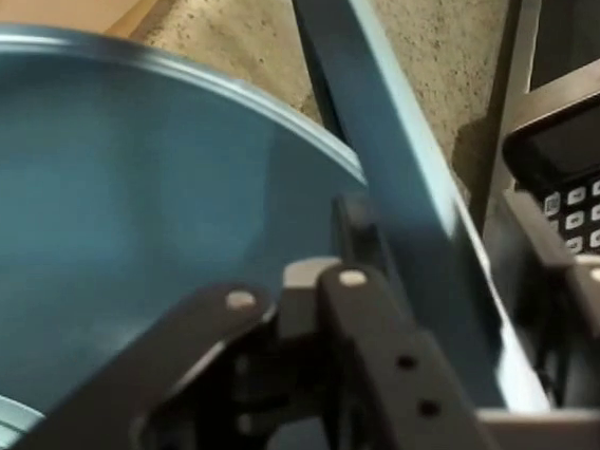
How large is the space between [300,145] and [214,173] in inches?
0.99

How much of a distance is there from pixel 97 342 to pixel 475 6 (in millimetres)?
497

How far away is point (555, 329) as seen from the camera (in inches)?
5.40

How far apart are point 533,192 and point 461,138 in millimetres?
93

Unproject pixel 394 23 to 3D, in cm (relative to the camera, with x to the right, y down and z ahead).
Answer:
(6.5, -13.8, 52.3)

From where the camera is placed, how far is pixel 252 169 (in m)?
0.211

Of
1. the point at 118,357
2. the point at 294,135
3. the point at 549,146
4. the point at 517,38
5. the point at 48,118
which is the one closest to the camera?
the point at 118,357

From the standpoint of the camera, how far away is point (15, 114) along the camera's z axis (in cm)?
16.3

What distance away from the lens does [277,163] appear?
0.213 metres

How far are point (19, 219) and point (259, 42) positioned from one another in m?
0.253

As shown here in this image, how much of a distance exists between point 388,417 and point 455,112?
47.3 centimetres

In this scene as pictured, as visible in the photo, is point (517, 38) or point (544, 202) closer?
point (544, 202)

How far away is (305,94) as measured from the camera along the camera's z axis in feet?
1.385

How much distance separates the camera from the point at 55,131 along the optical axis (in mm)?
173

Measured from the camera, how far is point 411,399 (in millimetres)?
92

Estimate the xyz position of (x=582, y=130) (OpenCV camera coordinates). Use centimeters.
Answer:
(15.3, -5.2, 41.8)

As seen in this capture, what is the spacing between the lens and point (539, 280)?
14.1 centimetres

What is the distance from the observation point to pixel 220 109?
0.625 ft

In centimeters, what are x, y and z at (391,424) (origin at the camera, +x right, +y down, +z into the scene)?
(1.0, 2.2, 8.7)

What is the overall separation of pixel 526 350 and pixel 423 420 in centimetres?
6.9

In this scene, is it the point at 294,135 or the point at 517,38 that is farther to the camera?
the point at 517,38

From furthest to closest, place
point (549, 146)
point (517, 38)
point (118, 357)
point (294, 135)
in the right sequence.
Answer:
point (517, 38)
point (549, 146)
point (294, 135)
point (118, 357)
